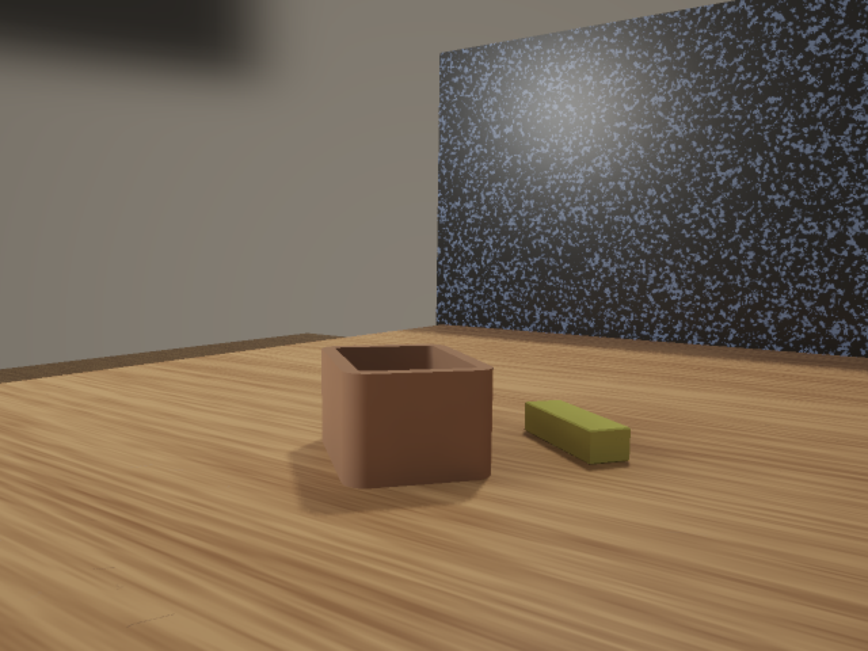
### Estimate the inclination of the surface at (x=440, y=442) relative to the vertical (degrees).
0°

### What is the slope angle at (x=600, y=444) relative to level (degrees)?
90°

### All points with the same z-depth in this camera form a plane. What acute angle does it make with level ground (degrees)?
84°

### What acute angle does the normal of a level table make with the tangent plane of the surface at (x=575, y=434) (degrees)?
1°

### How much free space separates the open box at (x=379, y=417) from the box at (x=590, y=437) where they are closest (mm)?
49 mm

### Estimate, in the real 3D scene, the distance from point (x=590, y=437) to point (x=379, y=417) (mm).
113 mm

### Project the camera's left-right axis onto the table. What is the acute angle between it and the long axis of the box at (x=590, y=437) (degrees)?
71°

